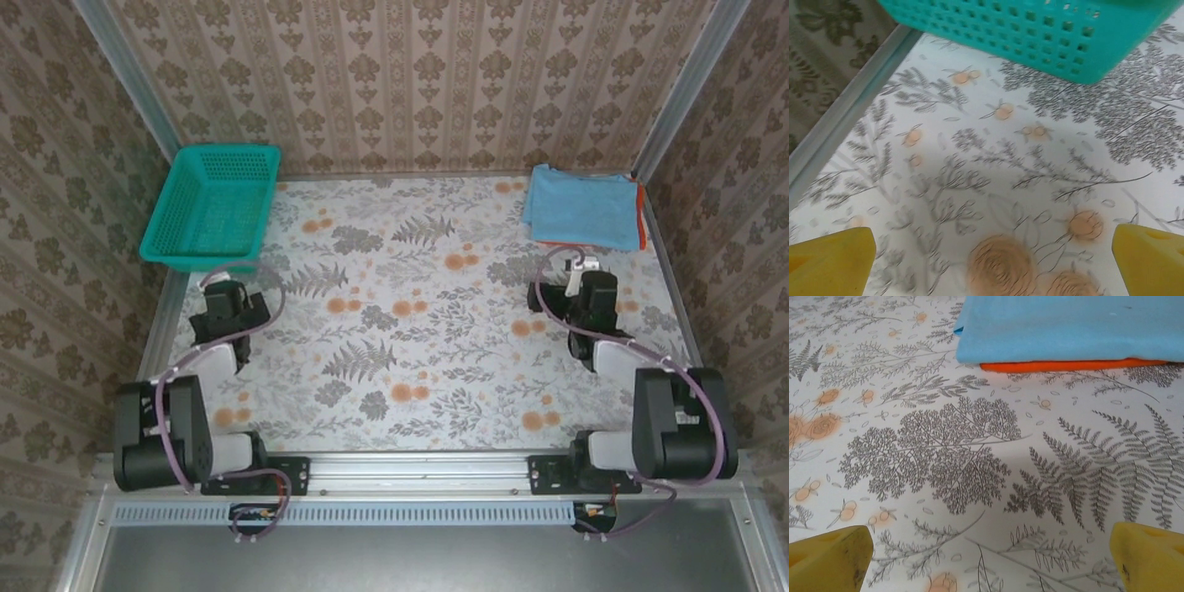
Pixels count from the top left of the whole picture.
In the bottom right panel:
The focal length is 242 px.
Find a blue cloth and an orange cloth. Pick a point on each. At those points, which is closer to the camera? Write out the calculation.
Blue cloth: at (1067, 326), depth ≈ 19.3 cm
Orange cloth: at (1067, 365), depth ≈ 21.7 cm
Depths: 19.3 < 21.7
Closer to the camera: blue cloth
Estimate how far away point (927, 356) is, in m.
0.262
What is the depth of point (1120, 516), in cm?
15.7
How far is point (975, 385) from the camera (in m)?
0.232
